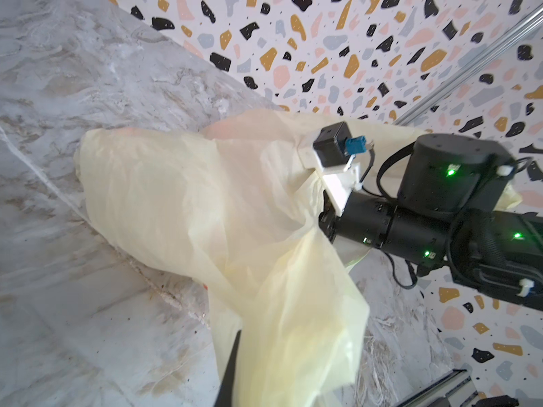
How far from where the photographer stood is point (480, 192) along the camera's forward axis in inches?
8.22

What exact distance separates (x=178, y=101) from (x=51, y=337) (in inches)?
14.59

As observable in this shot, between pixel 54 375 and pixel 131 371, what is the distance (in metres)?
0.058

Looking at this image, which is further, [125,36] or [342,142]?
[125,36]

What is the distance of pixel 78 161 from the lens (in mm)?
247

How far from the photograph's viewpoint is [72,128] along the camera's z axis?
261mm

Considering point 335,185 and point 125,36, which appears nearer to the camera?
point 335,185

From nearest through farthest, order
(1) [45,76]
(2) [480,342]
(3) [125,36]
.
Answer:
(1) [45,76], (3) [125,36], (2) [480,342]

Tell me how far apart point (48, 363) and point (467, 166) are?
364mm

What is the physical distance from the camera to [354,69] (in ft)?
2.304

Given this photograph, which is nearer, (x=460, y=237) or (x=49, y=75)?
(x=460, y=237)

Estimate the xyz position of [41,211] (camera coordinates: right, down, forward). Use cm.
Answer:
(-22.9, 0.8, 20.4)

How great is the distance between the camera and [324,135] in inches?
8.75

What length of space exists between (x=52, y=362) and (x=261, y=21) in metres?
0.659

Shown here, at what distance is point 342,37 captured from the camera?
0.625 m

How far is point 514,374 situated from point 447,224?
27.50 inches

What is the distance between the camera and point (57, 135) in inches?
9.67

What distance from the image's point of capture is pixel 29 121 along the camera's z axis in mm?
233

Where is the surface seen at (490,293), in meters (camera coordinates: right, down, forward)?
(0.189, 0.074, 0.217)

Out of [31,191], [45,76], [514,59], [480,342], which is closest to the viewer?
[31,191]

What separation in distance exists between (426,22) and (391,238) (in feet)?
2.192

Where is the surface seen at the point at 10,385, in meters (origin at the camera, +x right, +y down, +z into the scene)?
(-0.193, 0.126, 0.144)

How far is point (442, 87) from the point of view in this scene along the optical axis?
819 mm
